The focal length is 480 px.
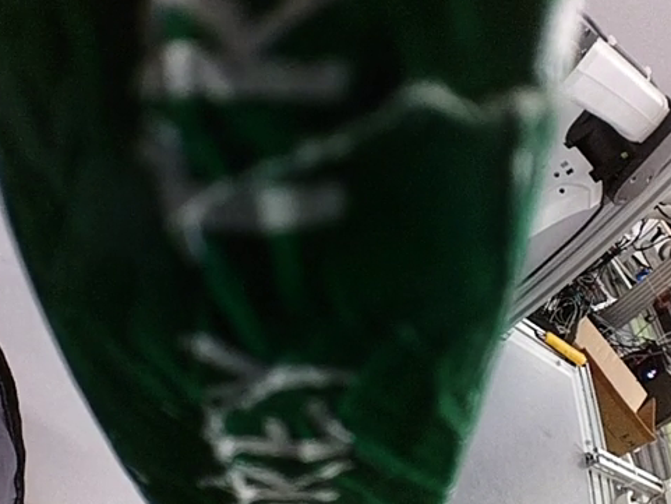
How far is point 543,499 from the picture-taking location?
55.9cm

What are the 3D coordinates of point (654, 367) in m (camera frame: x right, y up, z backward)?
(1.837, -0.681, -2.263)

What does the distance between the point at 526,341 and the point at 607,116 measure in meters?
0.558

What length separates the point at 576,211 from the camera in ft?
1.417

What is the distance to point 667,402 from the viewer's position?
2144 mm

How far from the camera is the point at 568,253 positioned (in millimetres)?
657

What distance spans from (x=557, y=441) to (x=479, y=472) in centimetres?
21.1

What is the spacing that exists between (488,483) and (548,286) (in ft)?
1.033

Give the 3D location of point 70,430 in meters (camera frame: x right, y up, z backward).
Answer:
(-0.215, -0.148, -0.329)

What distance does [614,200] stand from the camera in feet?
1.366

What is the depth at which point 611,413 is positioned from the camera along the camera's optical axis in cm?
150.6

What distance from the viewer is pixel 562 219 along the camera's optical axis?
44.1cm

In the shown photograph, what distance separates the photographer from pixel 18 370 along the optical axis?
1.090 ft

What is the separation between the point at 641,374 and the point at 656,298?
22.41 inches

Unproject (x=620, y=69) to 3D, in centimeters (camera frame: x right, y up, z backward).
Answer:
(21.7, 13.6, -29.8)

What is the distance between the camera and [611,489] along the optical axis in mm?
650

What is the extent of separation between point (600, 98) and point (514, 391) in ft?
1.666
